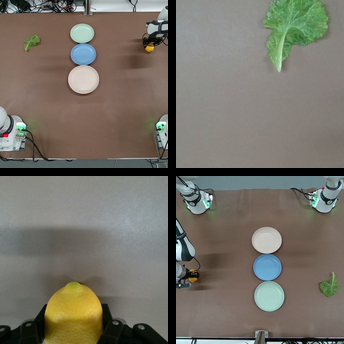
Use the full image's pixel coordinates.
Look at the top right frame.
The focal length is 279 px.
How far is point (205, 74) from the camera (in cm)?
61.4
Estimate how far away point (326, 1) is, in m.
0.578
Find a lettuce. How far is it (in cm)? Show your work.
Position in the image: (295, 21)
Endpoints: (266, 44), (320, 1)
Size in pixels = sqrt((320 - 266)**2 + (44 - 1)**2) = 69 px
Actual size ~ 14.2 cm
Depth = focal length * actual size / size in pixels = 279 * 14.2 / 69 = 57.4 cm
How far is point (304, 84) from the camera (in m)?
0.611
